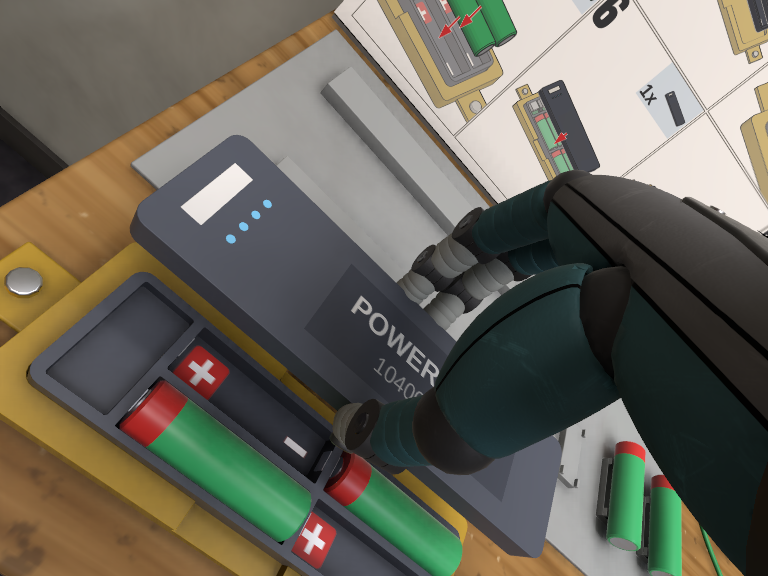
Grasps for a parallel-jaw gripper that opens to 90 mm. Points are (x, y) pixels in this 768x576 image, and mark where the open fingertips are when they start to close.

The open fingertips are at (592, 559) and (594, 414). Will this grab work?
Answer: No

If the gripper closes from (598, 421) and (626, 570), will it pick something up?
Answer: No

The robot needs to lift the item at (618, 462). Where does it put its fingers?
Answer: [[609, 425], [612, 569]]

